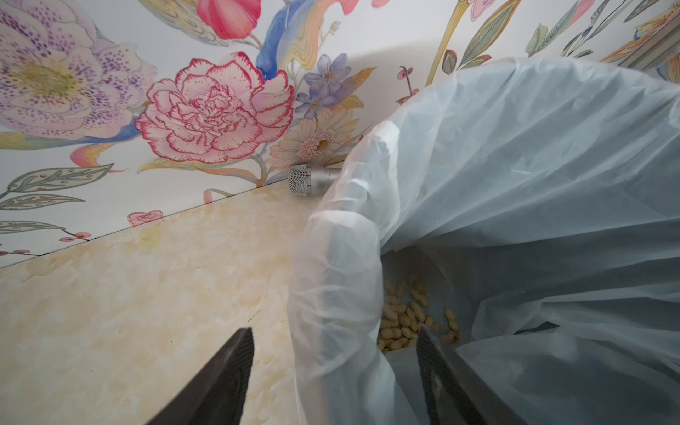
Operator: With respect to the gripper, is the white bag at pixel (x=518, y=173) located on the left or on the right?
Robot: Right
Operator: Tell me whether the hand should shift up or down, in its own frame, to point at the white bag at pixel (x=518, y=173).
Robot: Up
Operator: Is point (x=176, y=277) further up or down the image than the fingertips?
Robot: Up
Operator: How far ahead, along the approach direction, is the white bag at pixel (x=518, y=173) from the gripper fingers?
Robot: Around 0.103 meters
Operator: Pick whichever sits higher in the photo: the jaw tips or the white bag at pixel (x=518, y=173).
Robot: The white bag at pixel (x=518, y=173)
